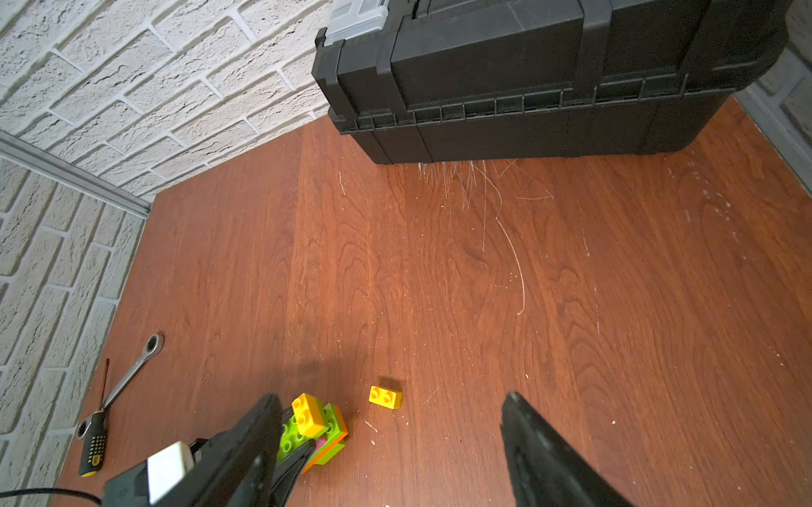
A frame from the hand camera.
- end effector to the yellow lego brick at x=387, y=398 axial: 15 cm
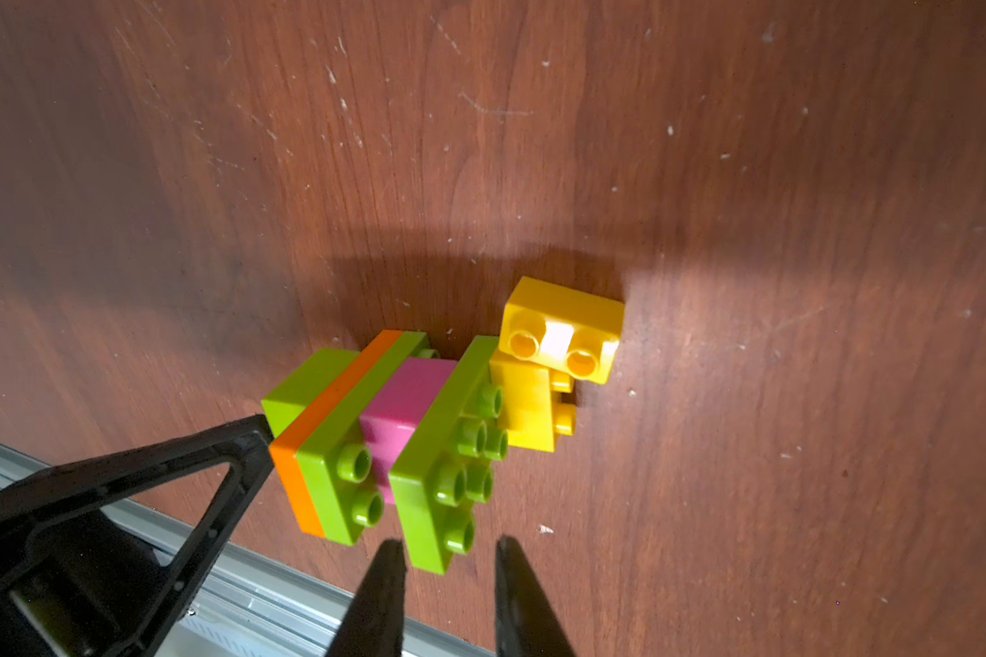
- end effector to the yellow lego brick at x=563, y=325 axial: 4 cm
